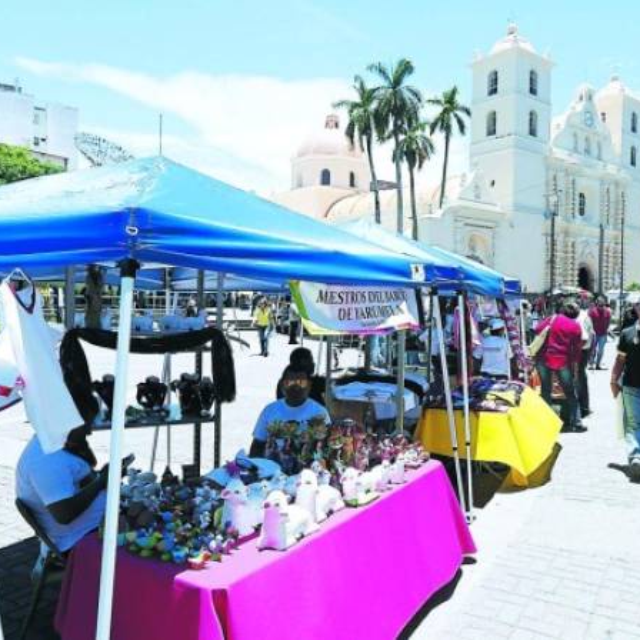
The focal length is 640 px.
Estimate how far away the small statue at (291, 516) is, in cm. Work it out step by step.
Opposite edges: (279, 490), (279, 550)
Real size ~ 27.5 cm
Apparent size = 550 - 490 = 60 px
Depth = focal length * real size / apparent size = 640 * 27.5 / 60 = 293.3 cm
